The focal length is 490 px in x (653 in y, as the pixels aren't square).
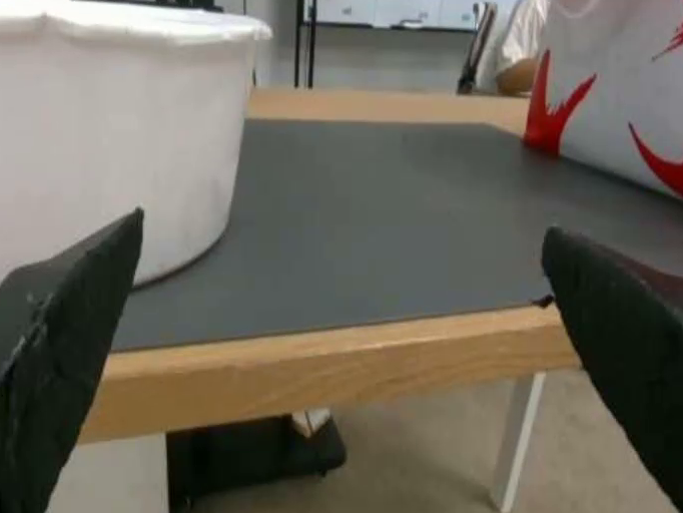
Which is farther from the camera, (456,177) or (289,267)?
(456,177)

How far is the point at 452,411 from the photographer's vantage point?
1594 millimetres

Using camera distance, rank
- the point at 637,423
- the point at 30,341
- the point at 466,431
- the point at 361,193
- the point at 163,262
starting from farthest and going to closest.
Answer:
1. the point at 466,431
2. the point at 361,193
3. the point at 163,262
4. the point at 637,423
5. the point at 30,341

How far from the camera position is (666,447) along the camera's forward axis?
9.1 cm

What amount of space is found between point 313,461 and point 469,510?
411 millimetres

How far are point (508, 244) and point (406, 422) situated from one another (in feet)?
4.07

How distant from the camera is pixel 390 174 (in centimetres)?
46.0

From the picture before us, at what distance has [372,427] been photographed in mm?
1493

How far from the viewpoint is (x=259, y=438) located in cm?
130.3

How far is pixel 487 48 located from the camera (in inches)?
86.56

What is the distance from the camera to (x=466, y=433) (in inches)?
60.15

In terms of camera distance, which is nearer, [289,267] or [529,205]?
[289,267]

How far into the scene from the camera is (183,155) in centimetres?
24.3

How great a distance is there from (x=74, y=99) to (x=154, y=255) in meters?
0.07

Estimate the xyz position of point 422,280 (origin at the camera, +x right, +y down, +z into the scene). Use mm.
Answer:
(48, 10, 301)

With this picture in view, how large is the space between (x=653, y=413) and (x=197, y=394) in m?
0.19

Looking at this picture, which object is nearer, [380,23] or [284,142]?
[284,142]

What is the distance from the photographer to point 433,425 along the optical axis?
1532 millimetres

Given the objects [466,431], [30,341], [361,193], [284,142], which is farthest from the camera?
[466,431]

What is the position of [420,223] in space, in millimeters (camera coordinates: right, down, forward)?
(58, -19, 371)

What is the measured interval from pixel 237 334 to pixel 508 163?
0.39m

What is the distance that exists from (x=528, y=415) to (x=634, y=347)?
4.067 ft

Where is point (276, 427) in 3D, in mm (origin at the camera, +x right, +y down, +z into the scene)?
(-179, 351, 1342)
